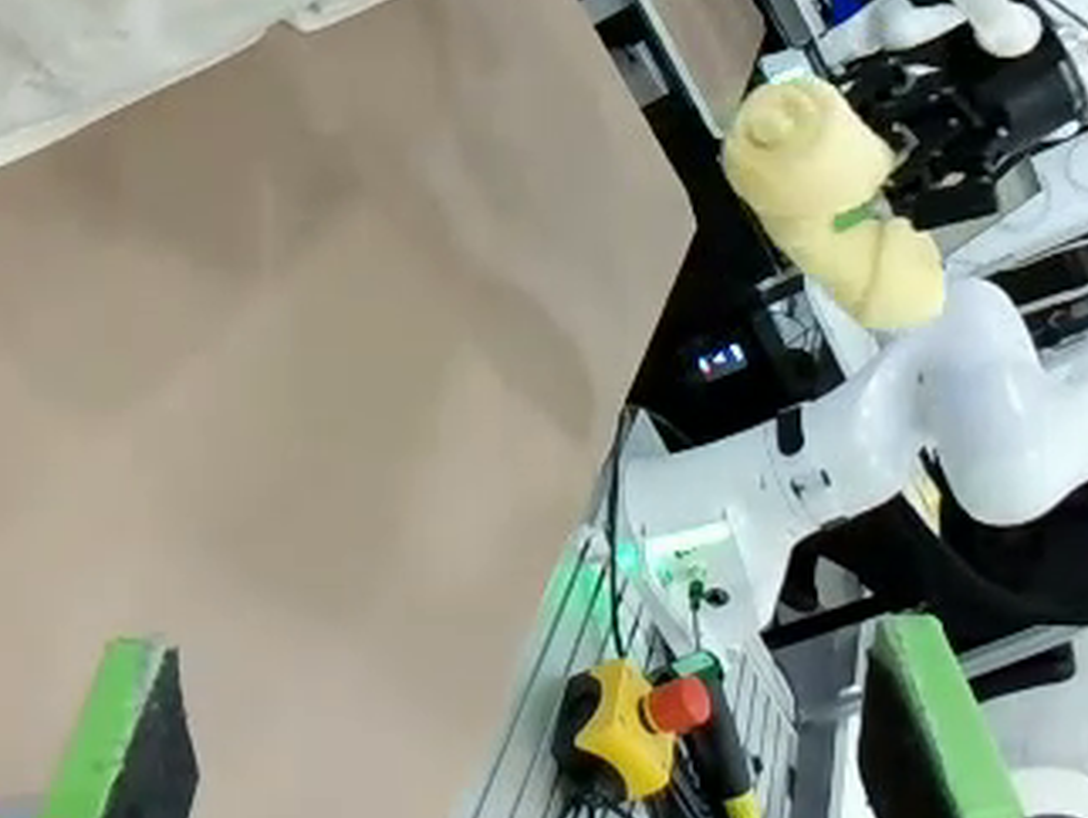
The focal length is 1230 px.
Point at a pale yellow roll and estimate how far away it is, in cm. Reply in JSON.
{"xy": [805, 163], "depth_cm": 68.2}
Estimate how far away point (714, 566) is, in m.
1.08
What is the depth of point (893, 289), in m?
0.74
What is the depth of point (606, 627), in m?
1.00
